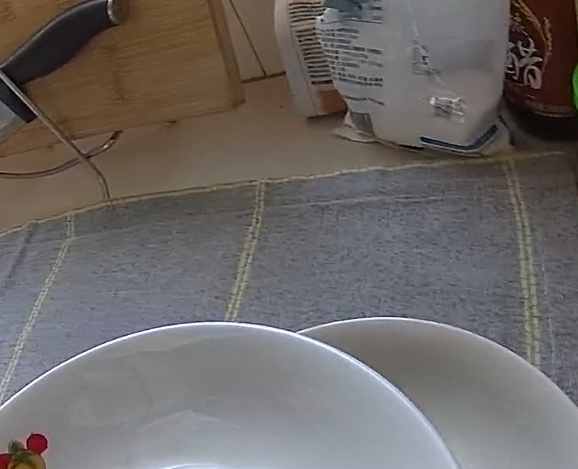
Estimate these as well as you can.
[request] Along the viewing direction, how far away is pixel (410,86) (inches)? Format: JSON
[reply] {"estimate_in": 12.0}
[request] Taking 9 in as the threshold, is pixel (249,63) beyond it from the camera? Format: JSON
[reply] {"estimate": true}
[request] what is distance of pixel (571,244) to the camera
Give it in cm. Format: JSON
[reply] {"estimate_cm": 26.0}
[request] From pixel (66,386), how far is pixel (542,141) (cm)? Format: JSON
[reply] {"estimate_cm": 27.0}
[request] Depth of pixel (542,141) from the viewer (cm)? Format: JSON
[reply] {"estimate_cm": 31.1}
